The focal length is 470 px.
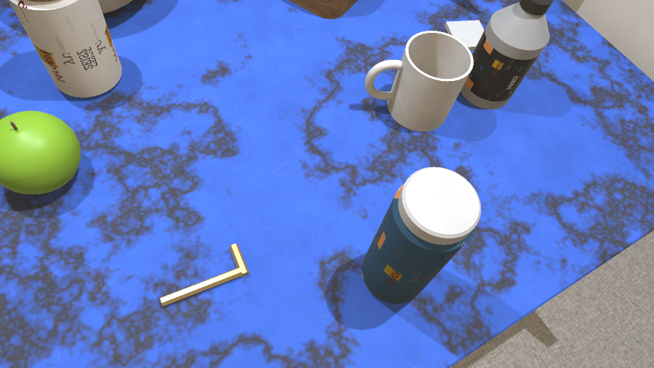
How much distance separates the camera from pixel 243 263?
0.440 m

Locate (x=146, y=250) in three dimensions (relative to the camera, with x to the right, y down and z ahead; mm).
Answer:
(-171, 63, 443)

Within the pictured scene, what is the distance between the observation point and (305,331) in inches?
16.63

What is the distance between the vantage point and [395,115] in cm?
55.6

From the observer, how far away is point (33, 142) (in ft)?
1.346

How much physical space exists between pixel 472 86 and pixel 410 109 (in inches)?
3.92

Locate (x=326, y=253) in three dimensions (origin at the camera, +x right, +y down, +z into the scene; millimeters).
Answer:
(0, 69, 463)

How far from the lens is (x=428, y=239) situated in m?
0.323

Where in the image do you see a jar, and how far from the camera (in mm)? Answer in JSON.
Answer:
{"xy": [420, 234], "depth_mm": 323}

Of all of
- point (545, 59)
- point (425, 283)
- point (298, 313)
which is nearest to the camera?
point (425, 283)

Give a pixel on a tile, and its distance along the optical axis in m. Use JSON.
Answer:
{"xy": [466, 31], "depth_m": 0.647}

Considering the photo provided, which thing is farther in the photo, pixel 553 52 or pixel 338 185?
pixel 553 52

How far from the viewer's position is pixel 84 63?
48.0 cm

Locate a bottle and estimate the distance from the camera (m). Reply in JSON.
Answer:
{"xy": [506, 52], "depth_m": 0.512}

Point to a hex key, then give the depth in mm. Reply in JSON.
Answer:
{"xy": [212, 281], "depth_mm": 428}

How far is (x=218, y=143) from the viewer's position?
0.515m

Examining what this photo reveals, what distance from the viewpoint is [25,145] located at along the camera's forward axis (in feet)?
1.336

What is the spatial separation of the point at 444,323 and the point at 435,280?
0.138ft

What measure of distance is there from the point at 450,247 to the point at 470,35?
0.414 meters

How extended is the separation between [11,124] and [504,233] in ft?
1.580

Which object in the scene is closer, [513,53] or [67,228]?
[67,228]
